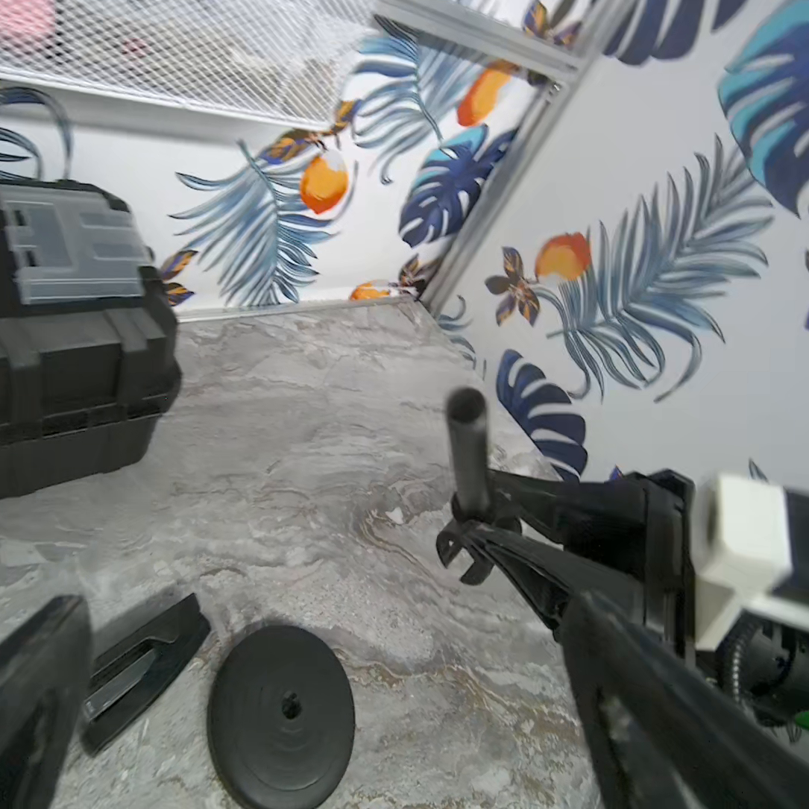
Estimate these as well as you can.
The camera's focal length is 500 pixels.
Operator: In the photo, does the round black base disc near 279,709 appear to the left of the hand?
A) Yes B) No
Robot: A)
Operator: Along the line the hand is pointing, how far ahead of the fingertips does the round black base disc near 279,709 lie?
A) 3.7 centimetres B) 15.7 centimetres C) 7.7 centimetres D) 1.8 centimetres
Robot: B)
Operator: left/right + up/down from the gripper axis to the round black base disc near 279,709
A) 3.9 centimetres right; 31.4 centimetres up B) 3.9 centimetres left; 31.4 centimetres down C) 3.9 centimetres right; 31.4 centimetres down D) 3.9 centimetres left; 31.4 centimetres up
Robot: B)
